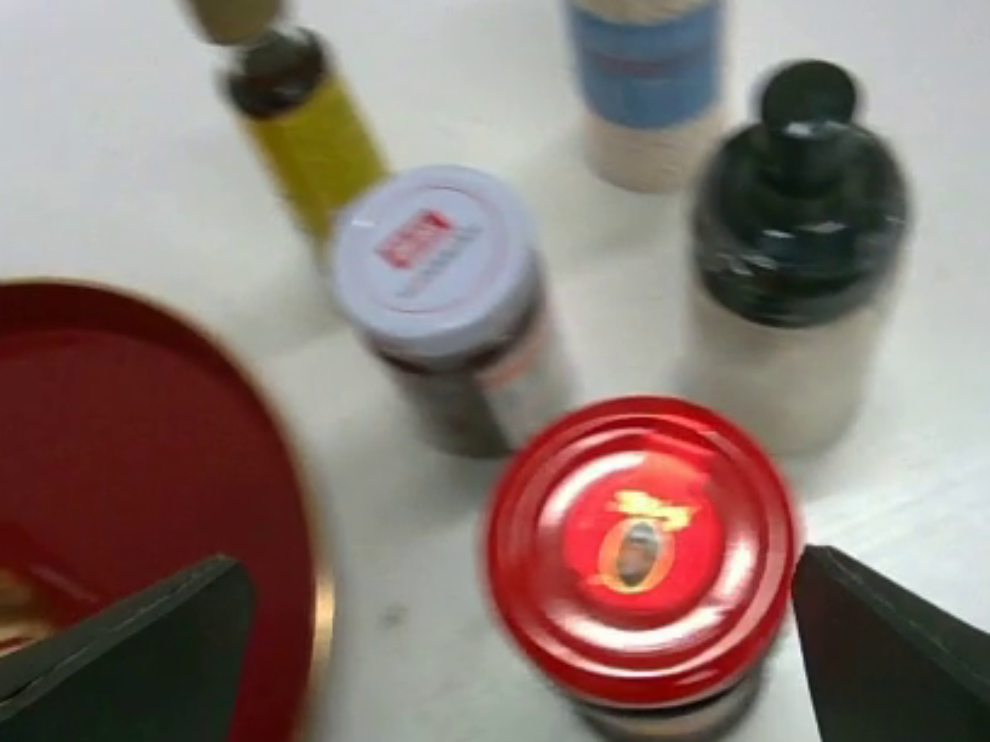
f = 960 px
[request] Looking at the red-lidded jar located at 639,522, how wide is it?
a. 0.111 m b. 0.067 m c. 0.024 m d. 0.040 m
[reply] b. 0.067 m
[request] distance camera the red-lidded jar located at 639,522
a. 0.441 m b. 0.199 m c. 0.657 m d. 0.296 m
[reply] b. 0.199 m
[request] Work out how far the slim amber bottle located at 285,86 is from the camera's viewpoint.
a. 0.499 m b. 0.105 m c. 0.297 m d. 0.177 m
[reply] c. 0.297 m
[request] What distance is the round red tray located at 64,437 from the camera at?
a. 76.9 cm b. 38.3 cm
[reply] b. 38.3 cm
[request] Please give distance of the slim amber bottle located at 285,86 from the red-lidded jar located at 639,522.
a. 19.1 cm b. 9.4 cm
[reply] a. 19.1 cm
